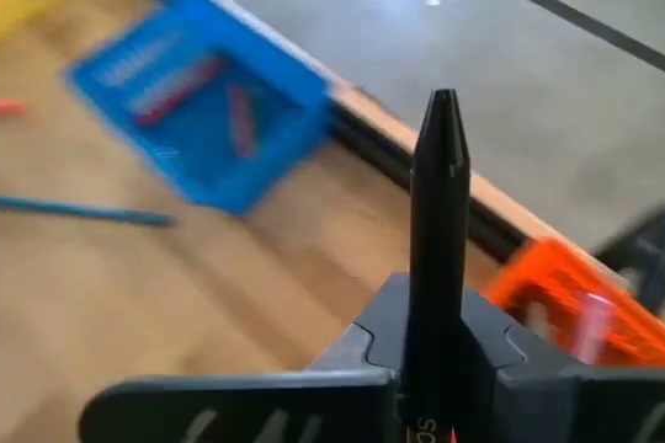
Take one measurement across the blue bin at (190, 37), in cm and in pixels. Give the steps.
Physical size ~ 14.8 cm
Opposite edges: (141, 24), (285, 170)
Size in pixels = sqrt((285 - 141)**2 + (170 - 24)**2) = 205 px
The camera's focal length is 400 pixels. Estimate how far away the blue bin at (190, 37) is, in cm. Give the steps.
Depth = focal length * physical size / size in pixels = 400 * 14.8 / 205 = 28.9 cm
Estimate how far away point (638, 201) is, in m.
0.899
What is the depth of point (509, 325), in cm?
7.6
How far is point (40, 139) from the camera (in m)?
0.310
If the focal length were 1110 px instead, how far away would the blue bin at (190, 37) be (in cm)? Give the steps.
Depth = focal length * physical size / size in pixels = 1110 * 14.8 / 205 = 80.1 cm
